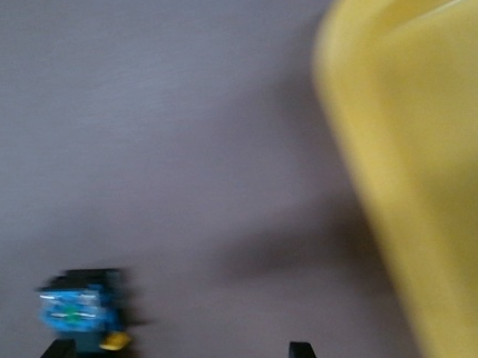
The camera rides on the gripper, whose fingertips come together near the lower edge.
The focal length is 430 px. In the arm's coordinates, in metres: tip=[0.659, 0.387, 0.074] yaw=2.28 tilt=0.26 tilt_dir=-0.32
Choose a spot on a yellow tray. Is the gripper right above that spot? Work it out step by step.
Yellow tray: pixel (442, 48)
Where the gripper would land: (224, 275)
Error right in the picture ≈ 0.096 m
Error up in the picture ≈ 0.115 m
Picture right, in the arm's axes = (cos(yaw), sin(yaw)) = (cos(2.28), sin(2.28)) = (-0.651, 0.759)
Picture up, in the arm's axes = (-sin(yaw), cos(yaw)) = (-0.759, -0.651)
Move = error right · picture right + error up · picture up = 0.096 · (-0.651, 0.759) + 0.115 · (-0.759, -0.651) = (-0.150, -0.002) m
Target = tip + move = (0.659, 0.387) + (-0.150, -0.002) = (0.509, 0.385) m
Length of the move = √((-0.150)² + (-0.002)²) = 0.150 m
Lined up (within 0.02 m)? 0.150 ≥ 0.02, so no
